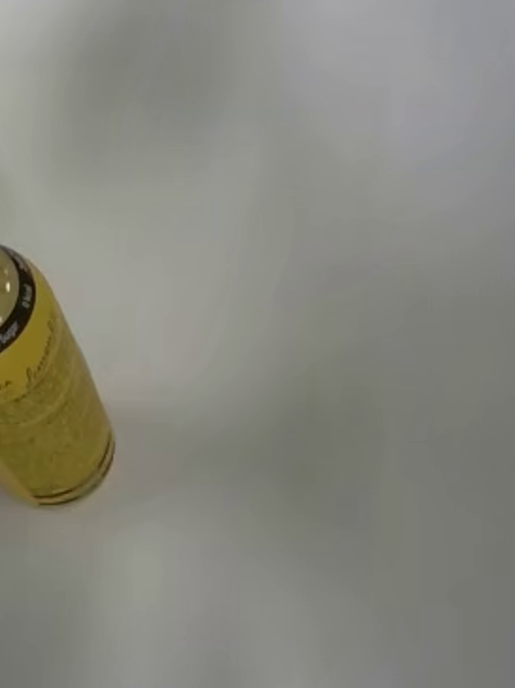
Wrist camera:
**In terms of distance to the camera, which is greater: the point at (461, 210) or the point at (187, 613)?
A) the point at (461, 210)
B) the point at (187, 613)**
A

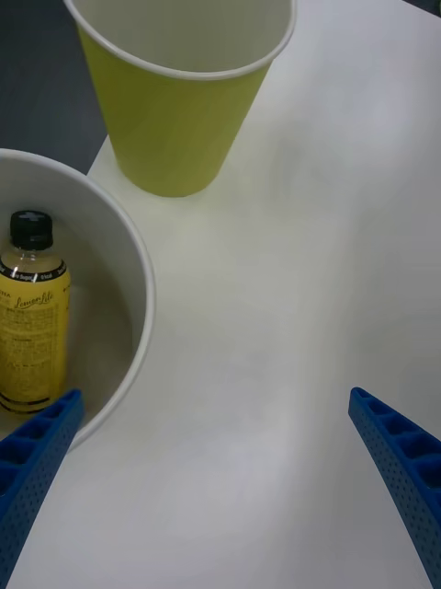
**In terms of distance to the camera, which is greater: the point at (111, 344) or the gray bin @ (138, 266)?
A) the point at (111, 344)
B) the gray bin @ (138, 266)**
A

